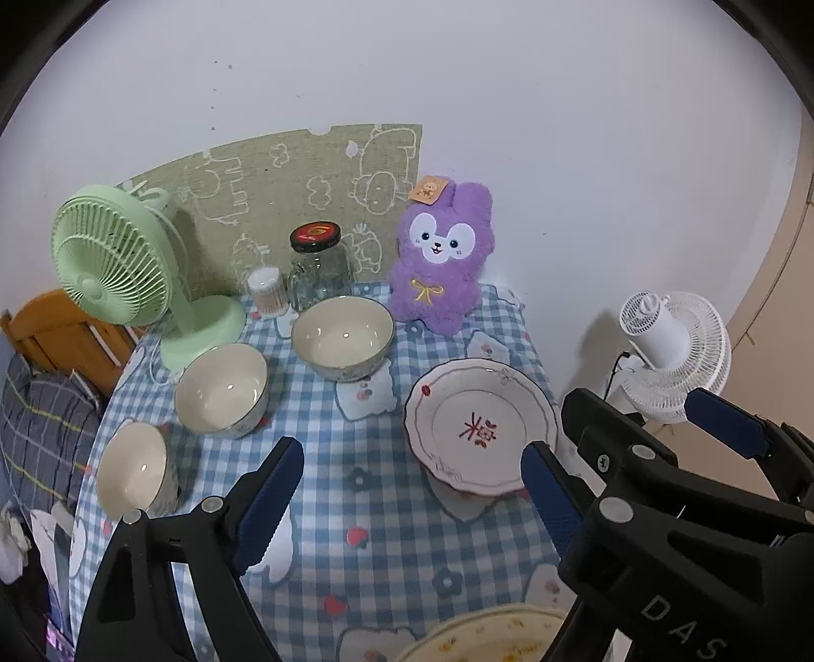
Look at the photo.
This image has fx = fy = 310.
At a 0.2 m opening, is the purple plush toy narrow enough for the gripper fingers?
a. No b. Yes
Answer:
b
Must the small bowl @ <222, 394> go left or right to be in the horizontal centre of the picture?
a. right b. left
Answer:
a
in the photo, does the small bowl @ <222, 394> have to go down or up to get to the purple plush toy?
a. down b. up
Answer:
b
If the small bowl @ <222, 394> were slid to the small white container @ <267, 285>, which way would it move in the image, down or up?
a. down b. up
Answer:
b
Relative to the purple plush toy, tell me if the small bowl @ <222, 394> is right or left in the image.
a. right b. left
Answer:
b
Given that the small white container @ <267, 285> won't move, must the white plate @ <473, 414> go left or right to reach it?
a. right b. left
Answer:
b
